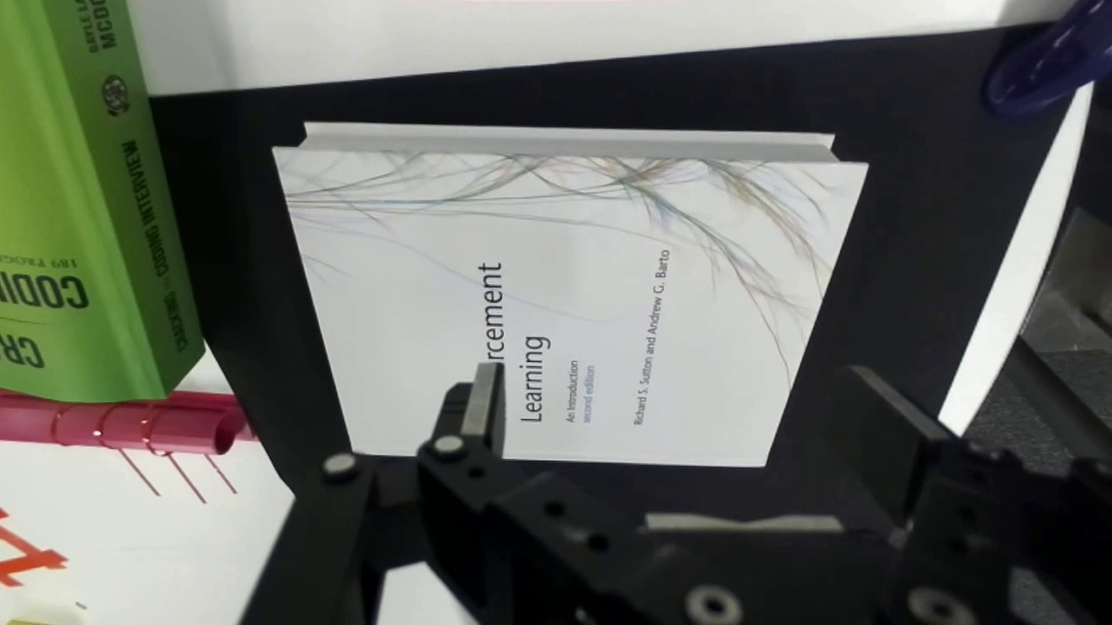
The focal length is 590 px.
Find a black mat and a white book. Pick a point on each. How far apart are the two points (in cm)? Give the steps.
Black mat: at (921, 259), depth ≈ 30.0 cm
White book: at (573, 304), depth ≈ 27.8 cm
Offset in the image plane ≈ 17.8 cm
Depth offset = 30.0 - 27.8 = 2.2 cm
Straight-line distance = √(offset in the image plane² + depth offset²) = √(17.8² + 2.2²) = 17.9 cm
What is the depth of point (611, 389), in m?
0.31
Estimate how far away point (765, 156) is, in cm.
24.4
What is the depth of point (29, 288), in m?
0.27
